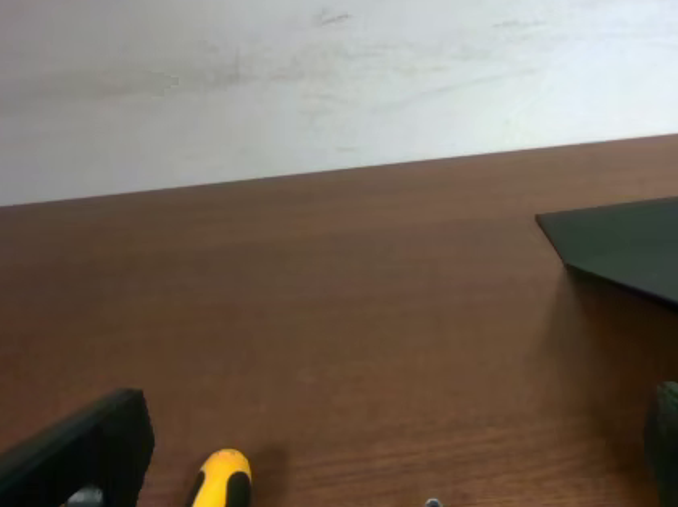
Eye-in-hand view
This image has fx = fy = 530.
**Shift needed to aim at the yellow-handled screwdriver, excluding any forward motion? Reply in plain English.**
For the TCP to aim directly at the yellow-handled screwdriver, the required in-plane correction is 8.1 cm to the left and 14.0 cm down.

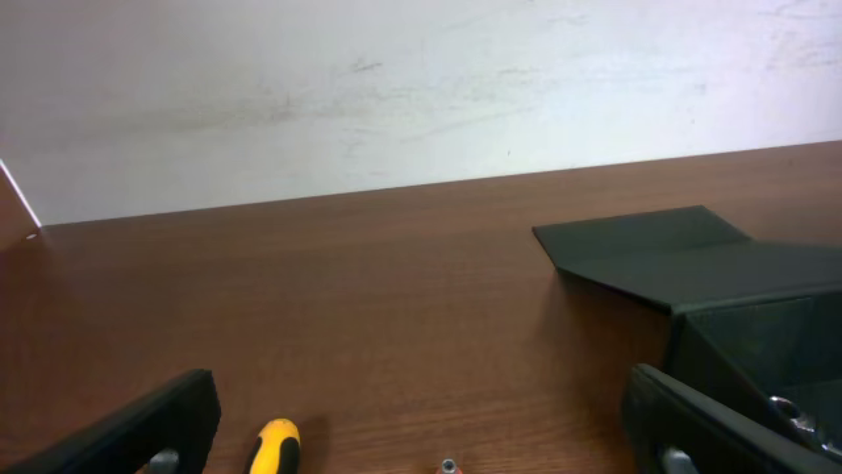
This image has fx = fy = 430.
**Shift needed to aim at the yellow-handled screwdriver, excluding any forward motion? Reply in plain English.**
For the TCP to aim directly at the yellow-handled screwdriver, the required in-plane correction is 8.1 cm to the left and 14.0 cm down.

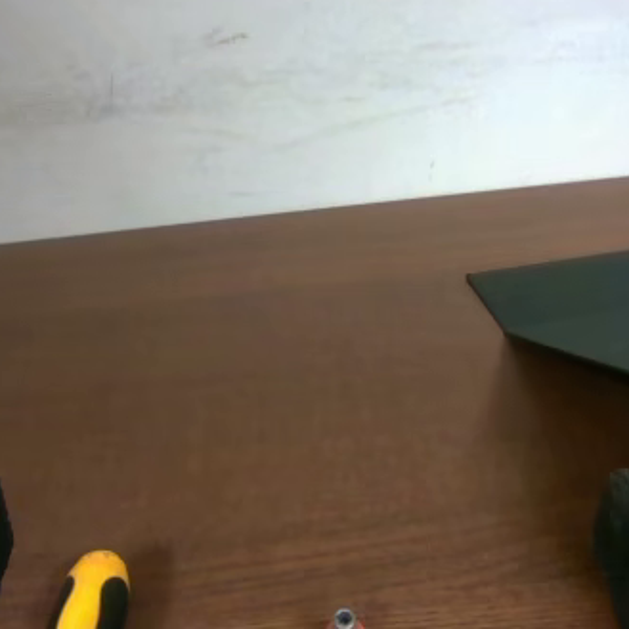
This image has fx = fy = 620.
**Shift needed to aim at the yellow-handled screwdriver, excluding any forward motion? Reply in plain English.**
For the TCP to aim directly at the yellow-handled screwdriver, the required in-plane correction is 8.1 cm to the left and 14.1 cm down.

